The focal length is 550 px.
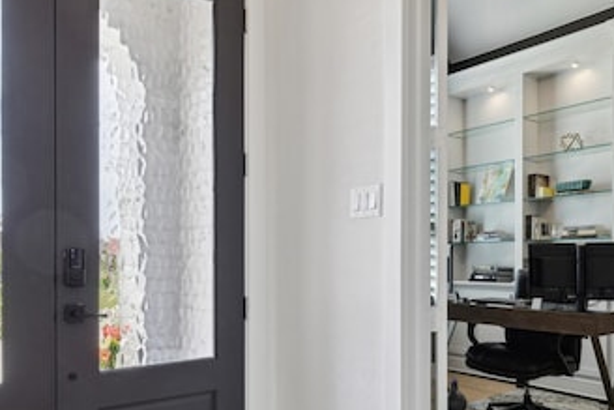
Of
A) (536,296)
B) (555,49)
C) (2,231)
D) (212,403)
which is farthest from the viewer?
(555,49)

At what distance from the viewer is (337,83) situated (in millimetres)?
2196

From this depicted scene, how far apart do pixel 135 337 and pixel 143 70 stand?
1.06m

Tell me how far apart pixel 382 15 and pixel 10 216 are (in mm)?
1462

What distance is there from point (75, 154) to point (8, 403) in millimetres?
898

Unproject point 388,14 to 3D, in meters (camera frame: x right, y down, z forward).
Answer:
(0.28, -0.65, 1.99)

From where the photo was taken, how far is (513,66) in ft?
16.7

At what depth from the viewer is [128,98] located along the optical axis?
2213 mm

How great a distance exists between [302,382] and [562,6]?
13.0 ft

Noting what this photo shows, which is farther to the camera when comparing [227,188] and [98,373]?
[227,188]

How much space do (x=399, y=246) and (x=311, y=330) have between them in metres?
0.62

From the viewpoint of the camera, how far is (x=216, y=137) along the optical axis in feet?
7.84

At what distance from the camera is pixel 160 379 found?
2.15 meters

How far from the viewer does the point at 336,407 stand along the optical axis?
6.89ft

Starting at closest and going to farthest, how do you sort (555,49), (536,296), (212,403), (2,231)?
1. (2,231)
2. (212,403)
3. (536,296)
4. (555,49)

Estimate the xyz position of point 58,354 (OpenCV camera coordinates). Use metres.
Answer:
(-0.89, 0.54, 1.94)

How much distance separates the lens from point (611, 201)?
447 cm

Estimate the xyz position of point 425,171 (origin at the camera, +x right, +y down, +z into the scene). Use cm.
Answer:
(41, -11, 193)

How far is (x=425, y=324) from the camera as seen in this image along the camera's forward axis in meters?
1.88

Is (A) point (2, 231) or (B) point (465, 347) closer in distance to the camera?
(A) point (2, 231)

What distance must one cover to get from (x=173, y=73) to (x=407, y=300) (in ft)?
4.34

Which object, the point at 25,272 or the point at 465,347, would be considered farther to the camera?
the point at 465,347

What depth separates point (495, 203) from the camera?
5.23 metres
